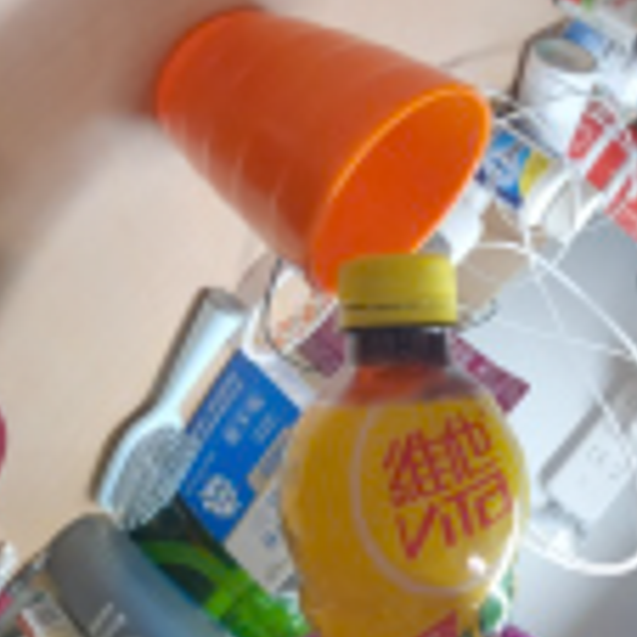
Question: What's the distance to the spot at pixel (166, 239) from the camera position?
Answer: 22.2 centimeters

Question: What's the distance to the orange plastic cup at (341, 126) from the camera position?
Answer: 11.1 centimeters

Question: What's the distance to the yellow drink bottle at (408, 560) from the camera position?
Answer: 7.7 centimeters

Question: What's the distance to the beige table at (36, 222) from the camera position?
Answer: 15.9 centimeters

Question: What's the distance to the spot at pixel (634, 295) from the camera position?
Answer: 54.9 centimeters

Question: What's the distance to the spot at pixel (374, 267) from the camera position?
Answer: 9.5 centimeters

